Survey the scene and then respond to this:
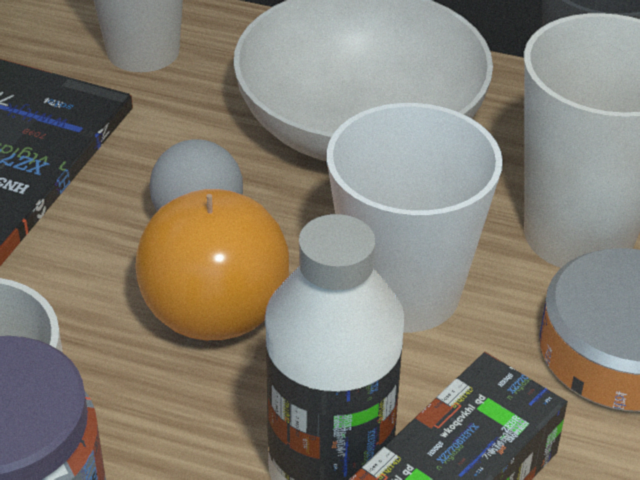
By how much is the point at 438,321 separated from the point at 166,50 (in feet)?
0.884

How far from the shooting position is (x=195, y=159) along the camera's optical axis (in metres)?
0.728

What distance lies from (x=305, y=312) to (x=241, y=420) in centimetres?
12.6

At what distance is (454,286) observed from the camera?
0.691 meters

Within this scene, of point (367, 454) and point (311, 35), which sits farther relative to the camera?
point (311, 35)

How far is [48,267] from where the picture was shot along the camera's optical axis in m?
0.738

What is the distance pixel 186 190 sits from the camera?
72.4 centimetres

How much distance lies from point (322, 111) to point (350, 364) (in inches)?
11.92

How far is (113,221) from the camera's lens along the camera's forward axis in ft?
2.510

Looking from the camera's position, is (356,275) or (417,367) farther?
(417,367)

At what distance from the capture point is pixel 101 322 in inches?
27.92

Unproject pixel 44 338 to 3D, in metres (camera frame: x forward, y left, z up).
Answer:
(0.623, 0.123, -0.044)

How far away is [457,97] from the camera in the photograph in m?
0.823

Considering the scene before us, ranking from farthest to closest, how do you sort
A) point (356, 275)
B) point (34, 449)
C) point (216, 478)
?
point (216, 478)
point (356, 275)
point (34, 449)

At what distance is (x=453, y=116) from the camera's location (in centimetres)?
69.0

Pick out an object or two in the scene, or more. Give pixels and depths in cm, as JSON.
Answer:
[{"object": "cup", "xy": [579, 140], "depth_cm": 67.1}, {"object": "bottle", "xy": [332, 356], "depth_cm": 55.6}]

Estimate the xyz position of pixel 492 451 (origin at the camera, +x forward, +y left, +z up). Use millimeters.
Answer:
(603, -75, -92)
